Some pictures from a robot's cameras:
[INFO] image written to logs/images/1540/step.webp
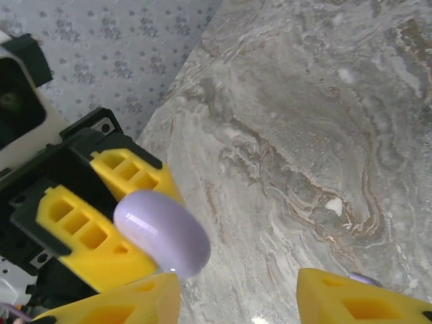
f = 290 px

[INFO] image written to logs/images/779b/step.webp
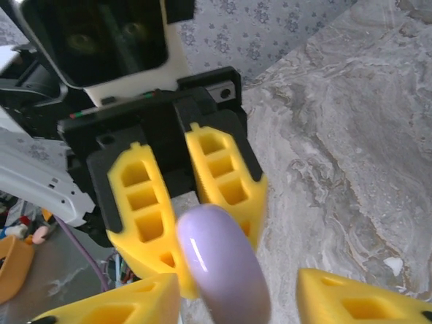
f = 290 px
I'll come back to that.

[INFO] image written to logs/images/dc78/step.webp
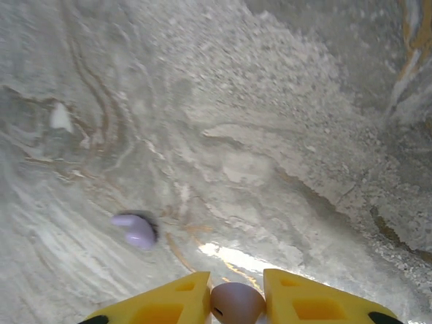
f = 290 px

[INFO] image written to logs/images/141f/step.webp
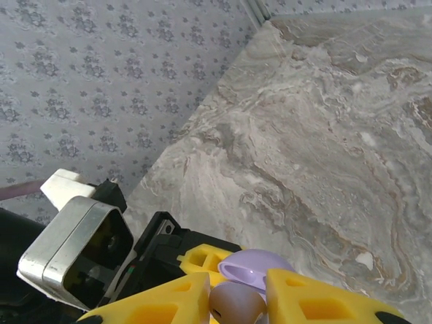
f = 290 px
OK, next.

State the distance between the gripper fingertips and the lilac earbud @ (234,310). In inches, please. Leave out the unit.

0.4

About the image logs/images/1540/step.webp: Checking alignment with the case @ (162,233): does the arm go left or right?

left

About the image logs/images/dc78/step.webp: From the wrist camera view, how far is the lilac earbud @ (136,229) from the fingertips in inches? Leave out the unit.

3.2

